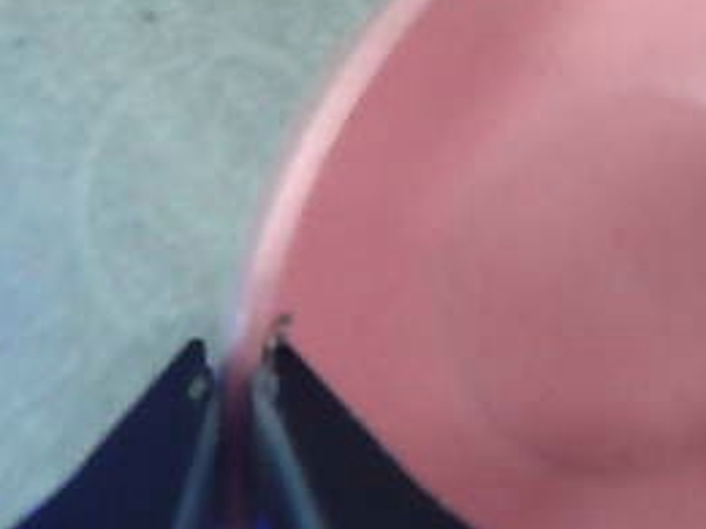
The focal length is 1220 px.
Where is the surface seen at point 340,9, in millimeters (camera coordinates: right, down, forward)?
(-2, -51, 241)

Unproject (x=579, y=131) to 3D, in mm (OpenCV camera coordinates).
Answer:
(31, -18, 171)

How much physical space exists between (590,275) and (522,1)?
0.138 feet

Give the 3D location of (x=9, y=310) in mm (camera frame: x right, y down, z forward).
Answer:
(-67, 9, 237)

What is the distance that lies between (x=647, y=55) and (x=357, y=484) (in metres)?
0.090

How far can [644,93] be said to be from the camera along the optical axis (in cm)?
17.0

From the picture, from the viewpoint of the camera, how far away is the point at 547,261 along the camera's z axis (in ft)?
0.569

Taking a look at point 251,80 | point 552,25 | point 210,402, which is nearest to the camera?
point 210,402

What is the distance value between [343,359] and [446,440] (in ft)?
0.078

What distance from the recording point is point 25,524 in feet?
0.299

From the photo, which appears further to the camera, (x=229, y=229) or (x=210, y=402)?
(x=229, y=229)

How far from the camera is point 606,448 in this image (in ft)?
0.585

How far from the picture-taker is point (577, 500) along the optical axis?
176 mm

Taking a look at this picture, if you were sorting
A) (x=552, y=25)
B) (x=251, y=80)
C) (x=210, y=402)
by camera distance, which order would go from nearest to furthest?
(x=210, y=402), (x=552, y=25), (x=251, y=80)

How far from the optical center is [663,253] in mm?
176

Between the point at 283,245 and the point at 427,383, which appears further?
the point at 427,383

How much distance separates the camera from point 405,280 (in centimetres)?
16.5

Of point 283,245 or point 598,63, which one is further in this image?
point 598,63

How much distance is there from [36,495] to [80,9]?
96 millimetres

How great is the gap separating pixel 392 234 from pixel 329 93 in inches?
1.65

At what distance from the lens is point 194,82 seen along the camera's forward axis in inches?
9.38

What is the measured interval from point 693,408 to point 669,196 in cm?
3.0

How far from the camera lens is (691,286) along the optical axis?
0.582 ft
